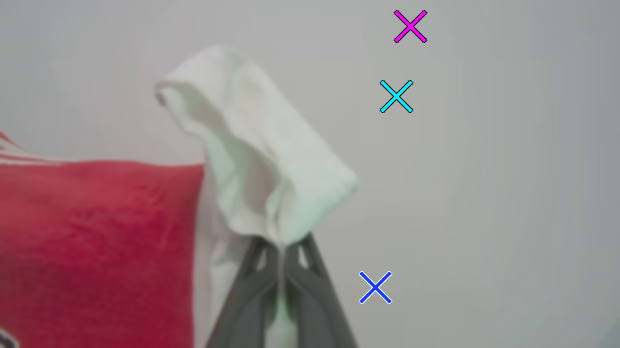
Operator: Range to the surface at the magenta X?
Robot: It's about 35.3 centimeters away.
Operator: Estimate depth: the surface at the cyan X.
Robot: It's 36.3 centimeters away.
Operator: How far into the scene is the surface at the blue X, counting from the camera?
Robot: Approximately 38.6 centimeters.
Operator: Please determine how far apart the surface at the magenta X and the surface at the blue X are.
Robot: Roughly 28.9 centimeters in a straight line.
